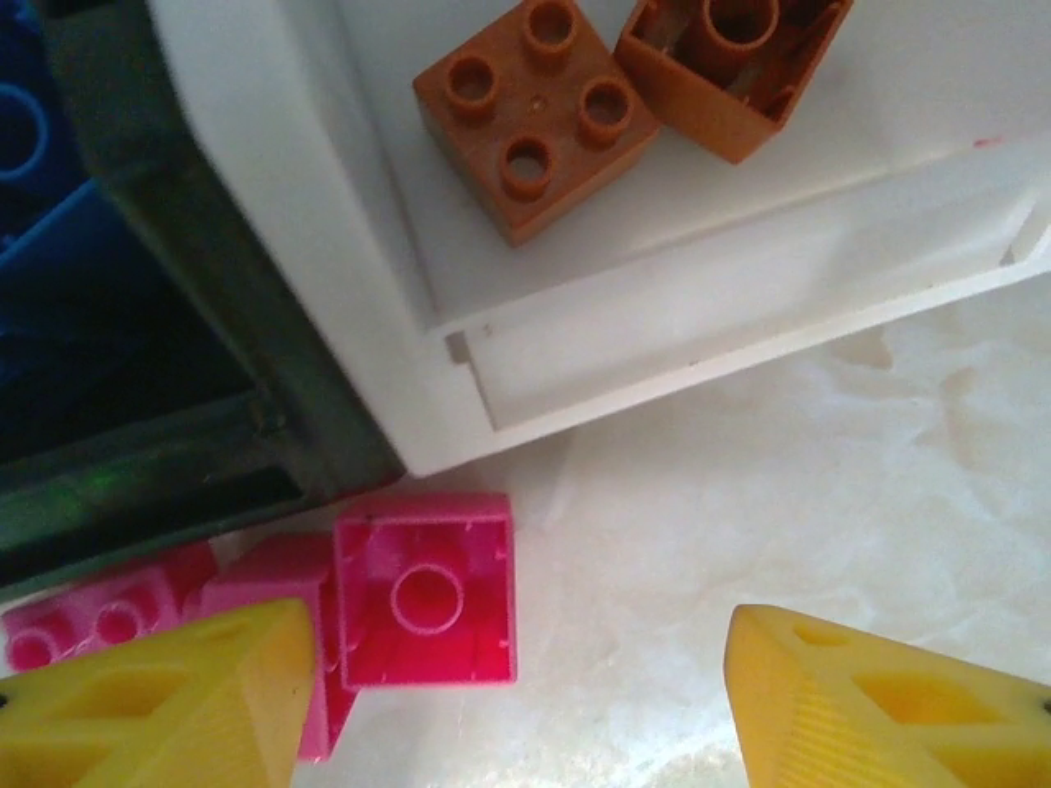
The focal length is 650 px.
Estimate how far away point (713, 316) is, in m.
0.098
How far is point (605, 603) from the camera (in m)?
0.139
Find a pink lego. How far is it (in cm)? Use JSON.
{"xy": [424, 562], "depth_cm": 11.5}
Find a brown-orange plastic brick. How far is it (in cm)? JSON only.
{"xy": [531, 107], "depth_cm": 11.0}
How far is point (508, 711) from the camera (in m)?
0.140
